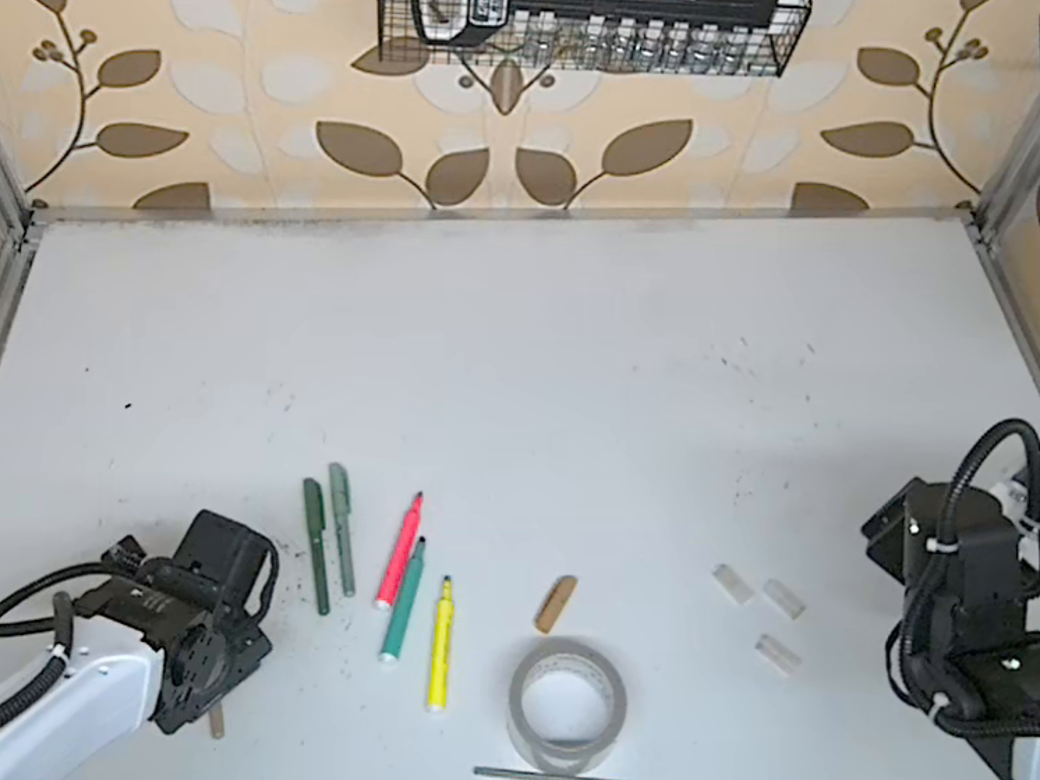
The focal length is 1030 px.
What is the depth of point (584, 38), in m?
0.882
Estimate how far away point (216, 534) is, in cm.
71.2
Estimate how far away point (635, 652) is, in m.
0.889
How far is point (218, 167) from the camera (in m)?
1.211
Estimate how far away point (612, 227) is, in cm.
121.8
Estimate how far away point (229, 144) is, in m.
1.190
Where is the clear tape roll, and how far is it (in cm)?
(569, 704), 86.3 cm
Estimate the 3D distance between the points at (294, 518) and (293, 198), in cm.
43.3
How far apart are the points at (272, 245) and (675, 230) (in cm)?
47.8
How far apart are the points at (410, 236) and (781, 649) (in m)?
0.606
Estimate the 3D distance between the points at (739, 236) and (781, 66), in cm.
35.2
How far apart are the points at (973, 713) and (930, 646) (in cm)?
4.9
